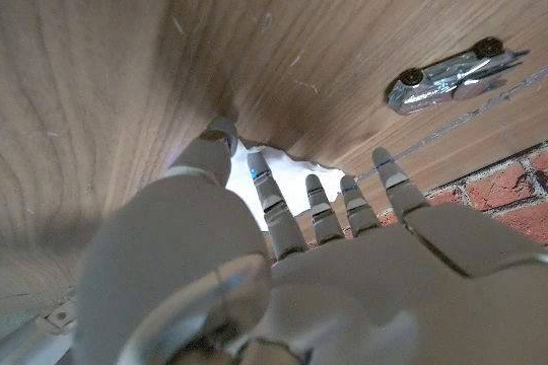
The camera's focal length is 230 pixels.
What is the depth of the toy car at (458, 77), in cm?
14.4
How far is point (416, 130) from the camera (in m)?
0.217
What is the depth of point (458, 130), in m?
0.242
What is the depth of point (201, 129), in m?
0.141
